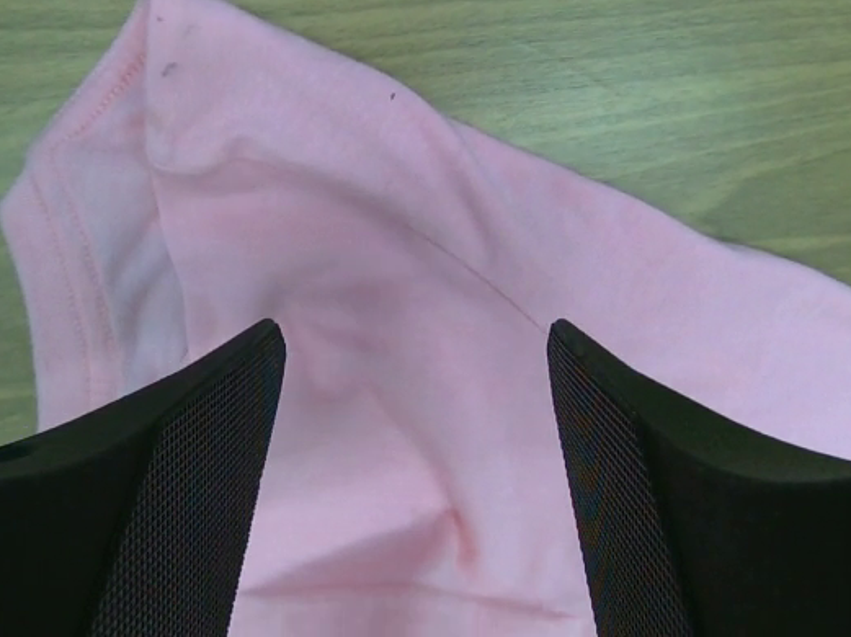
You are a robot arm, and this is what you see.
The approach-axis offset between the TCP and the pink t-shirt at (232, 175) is 2.3 in.
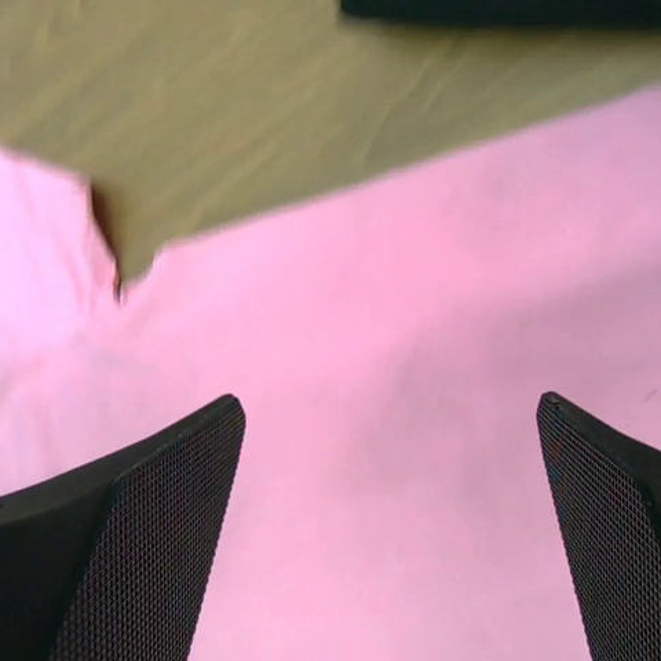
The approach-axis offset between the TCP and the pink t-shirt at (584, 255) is 4.4 in.
